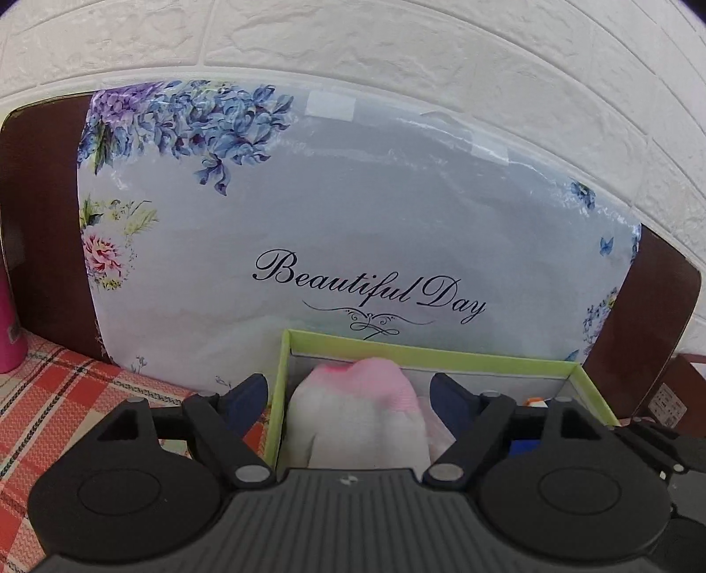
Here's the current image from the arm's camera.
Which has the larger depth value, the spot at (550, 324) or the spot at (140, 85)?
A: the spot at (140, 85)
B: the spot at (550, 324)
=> B
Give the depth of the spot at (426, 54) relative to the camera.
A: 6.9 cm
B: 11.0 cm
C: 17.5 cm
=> C
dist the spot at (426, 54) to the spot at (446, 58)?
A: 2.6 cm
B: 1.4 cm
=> B
